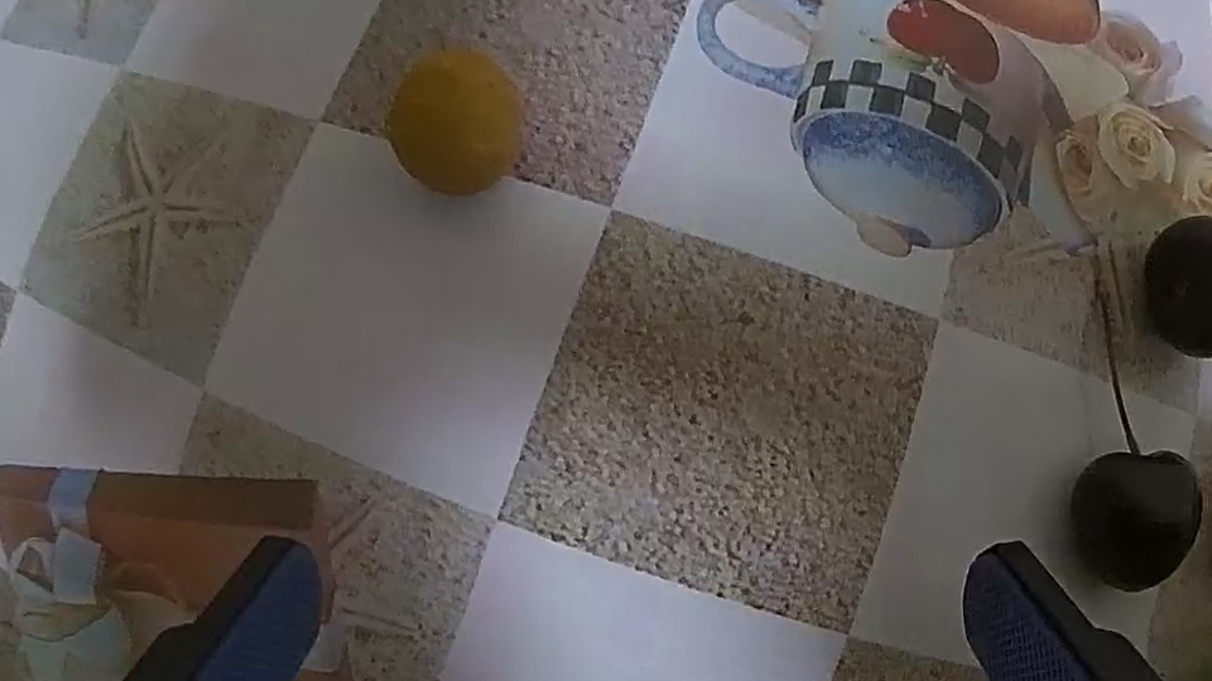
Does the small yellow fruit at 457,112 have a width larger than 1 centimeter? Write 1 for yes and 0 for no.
1
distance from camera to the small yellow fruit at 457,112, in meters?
0.129 meters
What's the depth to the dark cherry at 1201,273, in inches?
4.8 inches
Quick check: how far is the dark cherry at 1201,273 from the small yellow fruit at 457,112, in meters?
0.143 meters
